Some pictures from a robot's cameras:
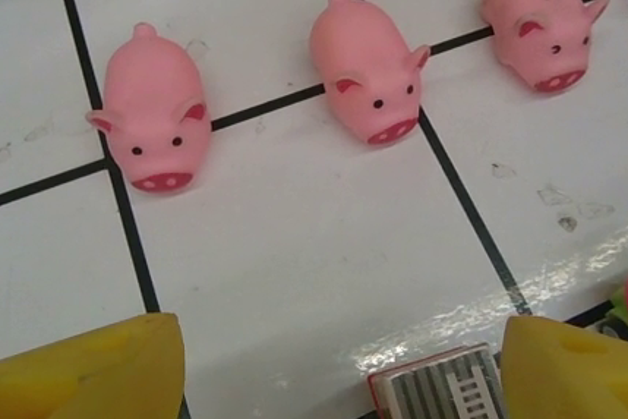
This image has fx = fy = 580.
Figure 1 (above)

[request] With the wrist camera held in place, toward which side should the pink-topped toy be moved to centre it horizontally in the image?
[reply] Right
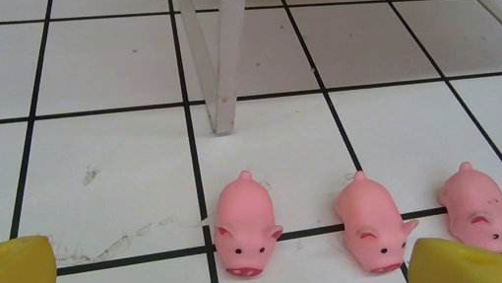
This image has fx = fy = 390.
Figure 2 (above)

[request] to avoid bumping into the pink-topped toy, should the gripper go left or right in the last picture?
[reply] Left
